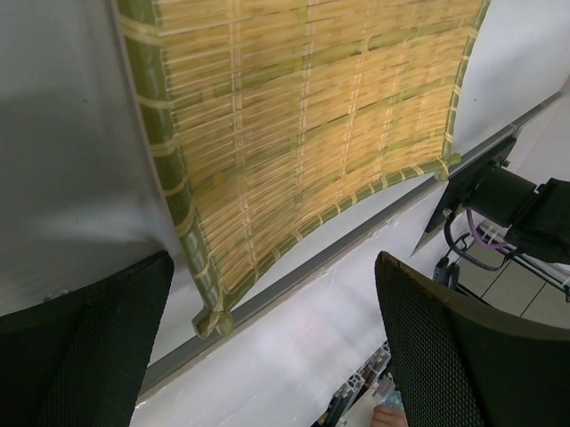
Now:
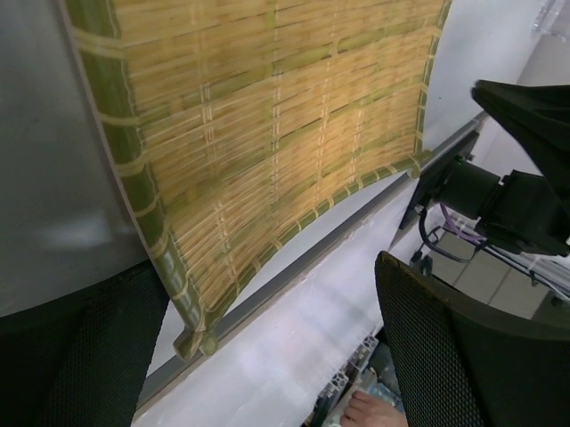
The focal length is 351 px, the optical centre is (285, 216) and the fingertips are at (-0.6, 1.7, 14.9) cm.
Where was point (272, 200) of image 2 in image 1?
[295, 191]
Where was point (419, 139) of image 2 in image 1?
[448, 141]
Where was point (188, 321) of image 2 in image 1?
[207, 300]
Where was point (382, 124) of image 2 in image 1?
[411, 124]
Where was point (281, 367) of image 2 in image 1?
[297, 361]
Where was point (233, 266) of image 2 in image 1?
[254, 253]
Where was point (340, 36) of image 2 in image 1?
[371, 34]
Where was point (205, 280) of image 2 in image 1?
[225, 263]
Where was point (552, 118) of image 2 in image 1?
out of view
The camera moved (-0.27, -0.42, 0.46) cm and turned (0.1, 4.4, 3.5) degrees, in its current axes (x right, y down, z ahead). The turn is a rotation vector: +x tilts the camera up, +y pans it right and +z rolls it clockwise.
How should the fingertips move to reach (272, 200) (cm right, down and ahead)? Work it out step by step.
Match in image 1: (295, 191)
Lens distortion: small
Corrected for the turn = (295, 191) rotated by (-0.1, -4.4, -3.5) degrees = (267, 192)
Shift in y = 192 - 200 = -8 px, too small to triangulate
Depth by eye: about 17.4 cm
Right of the camera = (x - centre x) * depth / focal length = (272 - 285) * 17.4 / 351 = -0.6 cm
Down from the camera = (y - centre y) * depth / focal length = (200 - 216) * 17.4 / 351 = -0.8 cm
From the fingertips = (right, down, depth) - fingertips = (-0.6, -0.8, 17.4) - (-0.6, 1.7, 14.9) = (0.0, -2.5, 2.5) cm
Between the fingers? no
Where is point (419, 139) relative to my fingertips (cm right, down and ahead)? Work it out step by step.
Match in image 1: (448, 141)
Lens distortion: small
Corrected for the turn = (448, 141) rotated by (-0.1, -4.4, -3.5) degrees = (412, 135)
Shift in x = 412 - 419 = -7 px, too small to triangulate
Depth by eye: about 25.3 cm
Right of the camera = (x - centre x) * depth / focal length = (419 - 285) * 25.3 / 351 = 9.7 cm
Down from the camera = (y - centre y) * depth / focal length = (139 - 216) * 25.3 / 351 = -5.6 cm
From the fingertips = (right, down, depth) - fingertips = (9.7, -5.6, 25.3) - (-0.6, 1.7, 14.9) = (10.3, -7.3, 10.4) cm
Between the fingers? no
